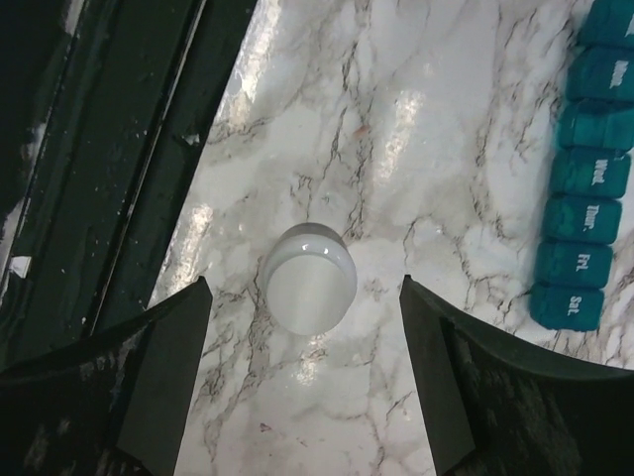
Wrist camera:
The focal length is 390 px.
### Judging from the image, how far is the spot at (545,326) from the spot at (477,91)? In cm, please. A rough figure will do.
16 centimeters.

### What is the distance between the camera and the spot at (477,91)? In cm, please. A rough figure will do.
25 centimeters.

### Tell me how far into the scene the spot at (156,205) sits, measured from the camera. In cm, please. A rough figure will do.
26 centimeters.

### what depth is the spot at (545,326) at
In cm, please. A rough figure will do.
25 centimeters.

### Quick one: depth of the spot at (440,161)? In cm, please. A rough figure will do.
26 centimeters.

